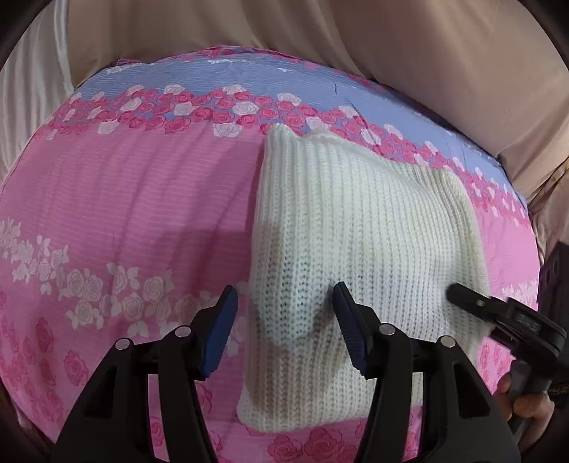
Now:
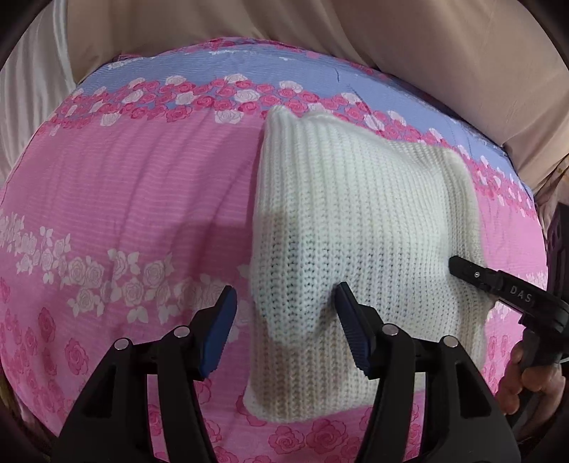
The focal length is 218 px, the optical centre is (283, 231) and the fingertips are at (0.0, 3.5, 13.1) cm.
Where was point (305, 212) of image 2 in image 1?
[301, 233]
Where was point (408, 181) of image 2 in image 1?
[403, 203]
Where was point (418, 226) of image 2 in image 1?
[410, 249]
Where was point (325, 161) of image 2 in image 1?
[323, 183]
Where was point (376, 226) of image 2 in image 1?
[367, 249]
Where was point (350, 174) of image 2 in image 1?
[346, 197]
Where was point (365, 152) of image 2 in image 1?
[363, 174]
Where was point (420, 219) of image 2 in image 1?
[412, 242]
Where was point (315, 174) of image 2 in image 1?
[313, 196]
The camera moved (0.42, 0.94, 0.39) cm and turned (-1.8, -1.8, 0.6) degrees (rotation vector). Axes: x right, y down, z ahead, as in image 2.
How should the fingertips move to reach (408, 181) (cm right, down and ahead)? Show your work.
Match in image 1: (403, 203)
Lens distortion: too large to triangulate
Depth by eye ~ 16.7 cm
Right of the camera ~ 11.0 cm
Down from the camera ~ -4.4 cm
Offset = (right, down, depth) - fingertips = (11.0, -4.4, 16.7) - (0.0, 3.5, 13.1) = (11.0, -7.9, 3.6) cm
Would the fingertips close on that exact spot? no
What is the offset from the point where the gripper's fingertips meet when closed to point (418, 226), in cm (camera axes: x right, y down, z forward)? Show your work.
Match in image 1: (410, 249)
Lens distortion: too large to triangulate
Depth by eye ~ 14.9 cm
Right of the camera ~ 10.6 cm
Down from the camera ~ -0.4 cm
Offset = (right, down, depth) - fingertips = (10.6, -0.4, 14.9) - (0.0, 3.5, 13.1) = (10.6, -3.9, 1.8) cm
Would the fingertips close on that exact spot? no
